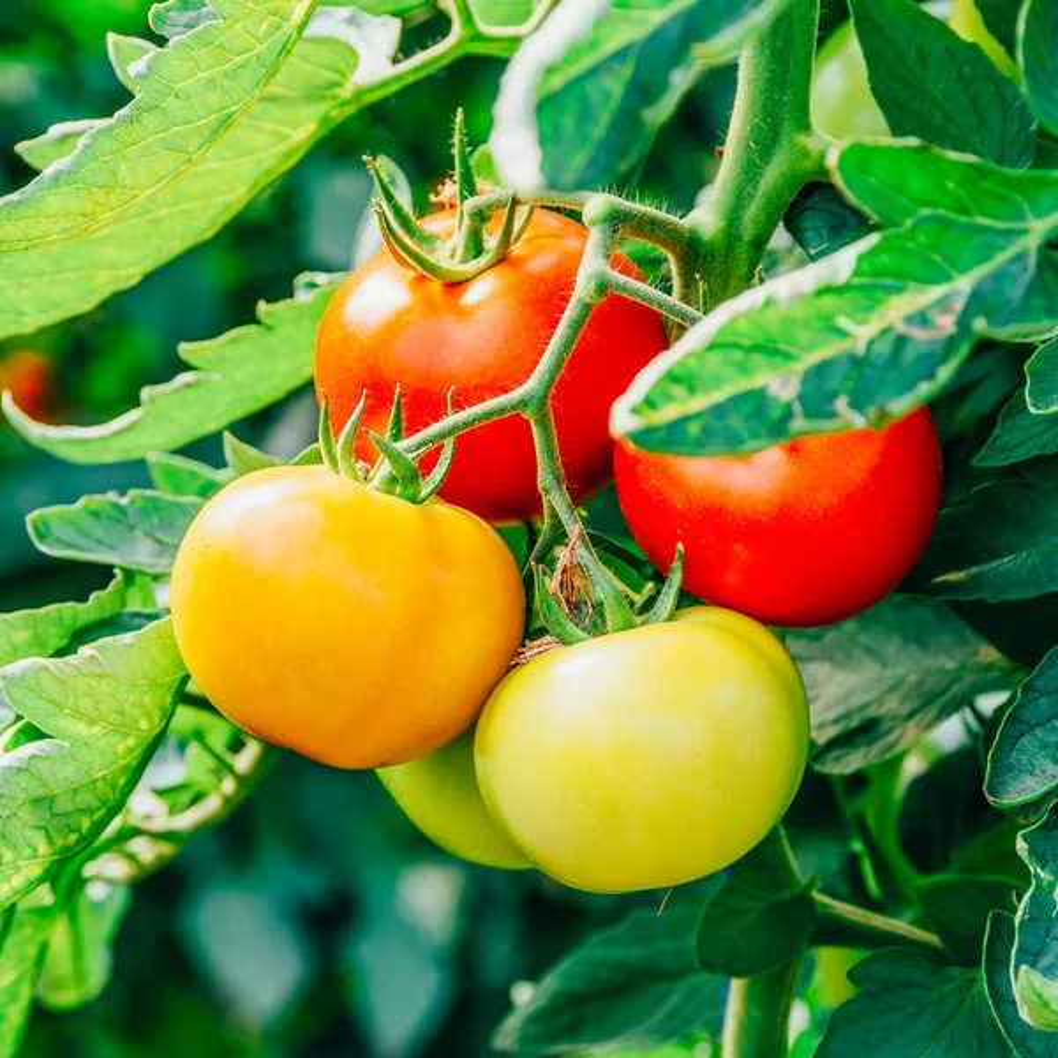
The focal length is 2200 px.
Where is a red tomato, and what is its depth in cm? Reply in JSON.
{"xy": [485, 362], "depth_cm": 46.7}
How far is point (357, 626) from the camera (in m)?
0.43
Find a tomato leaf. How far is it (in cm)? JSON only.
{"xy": [623, 988], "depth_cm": 62.1}
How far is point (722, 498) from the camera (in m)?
0.45
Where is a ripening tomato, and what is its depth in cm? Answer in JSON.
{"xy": [344, 614], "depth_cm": 43.0}
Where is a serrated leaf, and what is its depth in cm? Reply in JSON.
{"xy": [891, 679], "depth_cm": 57.7}
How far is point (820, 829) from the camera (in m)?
0.66
